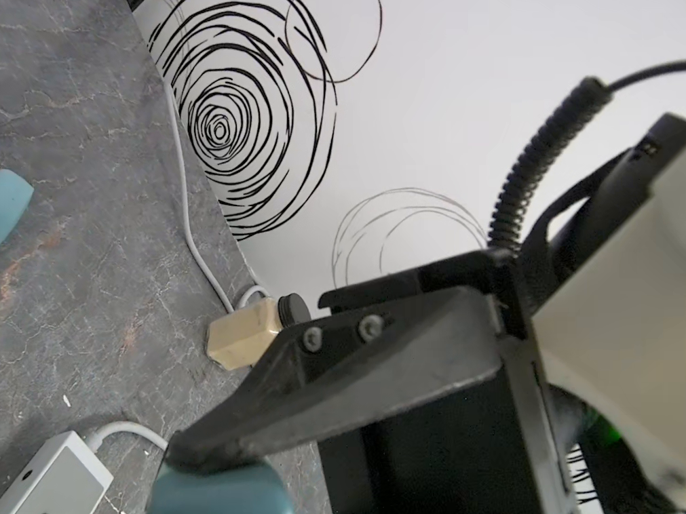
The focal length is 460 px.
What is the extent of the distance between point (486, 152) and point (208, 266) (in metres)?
0.334

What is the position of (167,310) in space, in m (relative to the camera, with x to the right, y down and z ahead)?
(-0.172, 0.049, 0.419)

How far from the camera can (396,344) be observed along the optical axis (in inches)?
4.05

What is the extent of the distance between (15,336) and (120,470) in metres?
0.122

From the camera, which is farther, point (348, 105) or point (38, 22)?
point (348, 105)

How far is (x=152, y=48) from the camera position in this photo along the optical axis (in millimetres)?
631

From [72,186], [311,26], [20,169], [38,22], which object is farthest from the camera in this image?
[311,26]

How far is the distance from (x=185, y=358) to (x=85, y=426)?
0.446ft

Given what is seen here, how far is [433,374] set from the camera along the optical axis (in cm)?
10.6

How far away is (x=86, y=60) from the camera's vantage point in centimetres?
44.4

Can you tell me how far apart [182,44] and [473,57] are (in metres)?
0.369

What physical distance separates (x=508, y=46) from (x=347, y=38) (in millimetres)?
170

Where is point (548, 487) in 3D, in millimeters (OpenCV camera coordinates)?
(48, 53, 124)

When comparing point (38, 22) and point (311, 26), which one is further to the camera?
point (311, 26)

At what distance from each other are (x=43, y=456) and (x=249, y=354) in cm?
23.2

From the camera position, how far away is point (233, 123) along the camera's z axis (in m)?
0.630

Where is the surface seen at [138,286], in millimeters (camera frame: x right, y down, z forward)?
(-190, 25, 393)

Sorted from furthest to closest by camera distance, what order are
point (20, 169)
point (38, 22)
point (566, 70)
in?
point (566, 70), point (38, 22), point (20, 169)

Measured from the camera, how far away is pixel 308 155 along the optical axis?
2.027 ft

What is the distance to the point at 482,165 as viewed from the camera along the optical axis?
581 millimetres

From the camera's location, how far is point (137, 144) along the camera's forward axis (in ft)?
1.554

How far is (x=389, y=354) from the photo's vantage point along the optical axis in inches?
3.97

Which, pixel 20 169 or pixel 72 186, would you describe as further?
pixel 72 186
